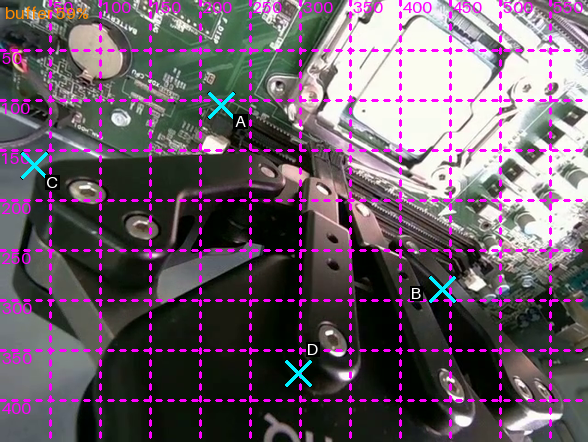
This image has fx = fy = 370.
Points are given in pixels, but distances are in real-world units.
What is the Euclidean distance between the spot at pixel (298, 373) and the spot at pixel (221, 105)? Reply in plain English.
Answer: Straight-line distance, the spot at pixel (298, 373) to the spot at pixel (221, 105): 11.9 cm.
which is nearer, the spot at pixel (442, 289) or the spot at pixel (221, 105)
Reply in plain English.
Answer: Between the spot at pixel (442, 289) and the spot at pixel (221, 105), the one more in the foreground is the spot at pixel (442, 289).
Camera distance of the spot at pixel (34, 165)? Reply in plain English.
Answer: Seen from the camera, the spot at pixel (34, 165) lies at a depth of 13.9 cm.
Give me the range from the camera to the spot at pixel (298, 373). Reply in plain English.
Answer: The spot at pixel (298, 373) is at a depth of 6.4 cm.
